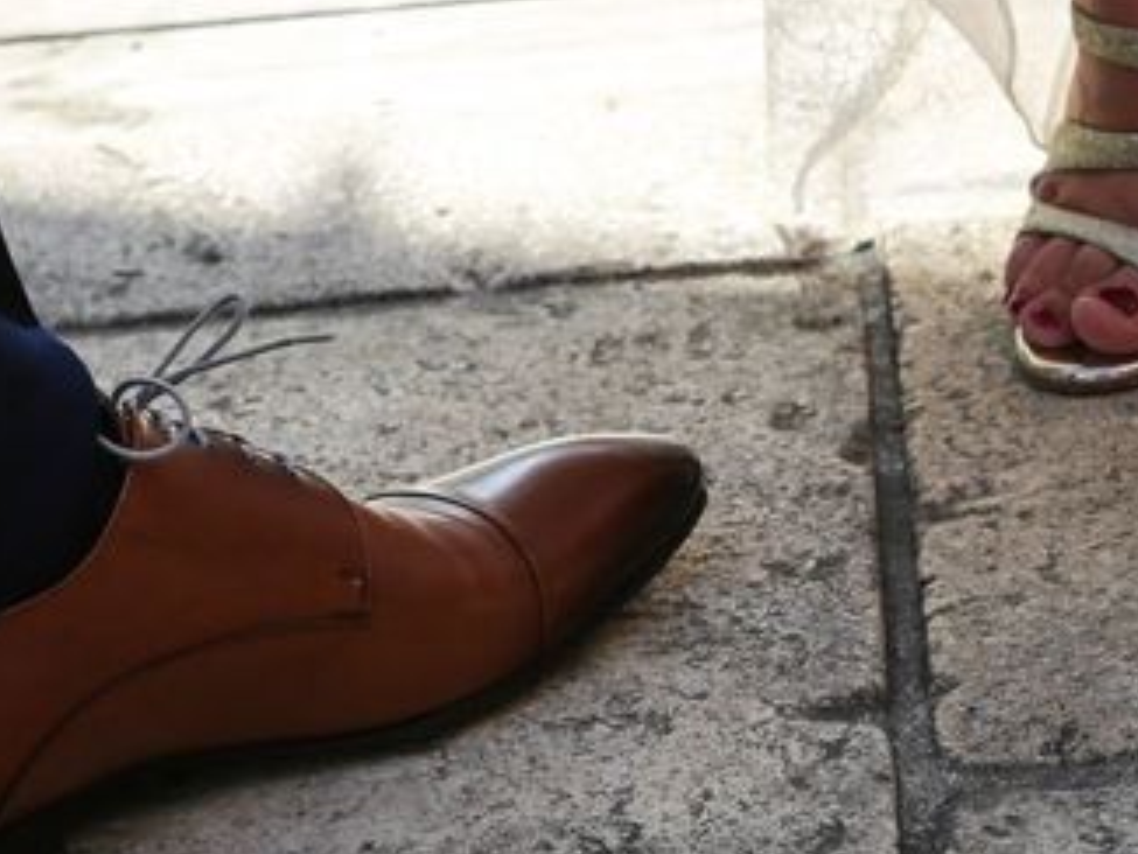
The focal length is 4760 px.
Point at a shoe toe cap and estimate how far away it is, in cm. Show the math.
Pixel: (586, 516)
Endpoints: (425, 488), (702, 509)
Span in the image = √((702 - 425)² + (509 - 488)²) = 278 px
Real span ≈ 7.6 cm
Depth = focal length × real span / span in the image = 4760 × 7.6 / 278 = 130.1 cm
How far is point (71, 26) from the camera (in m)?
1.811
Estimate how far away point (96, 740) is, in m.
1.207
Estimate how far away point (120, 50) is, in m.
1.778
